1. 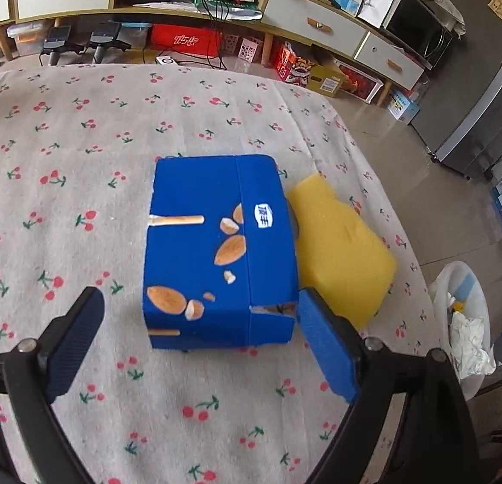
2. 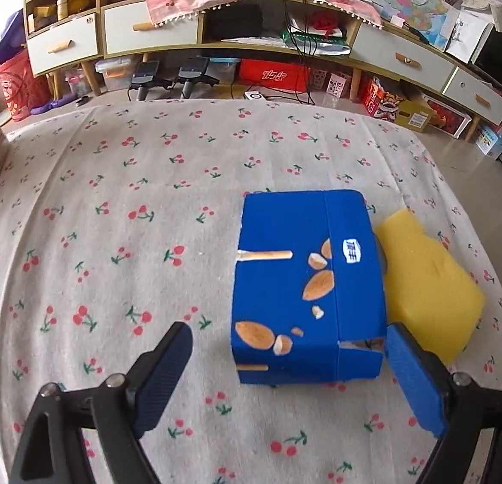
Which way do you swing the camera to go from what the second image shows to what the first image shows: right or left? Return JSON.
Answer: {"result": "right"}
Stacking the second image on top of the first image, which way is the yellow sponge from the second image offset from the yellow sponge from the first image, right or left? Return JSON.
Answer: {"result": "right"}
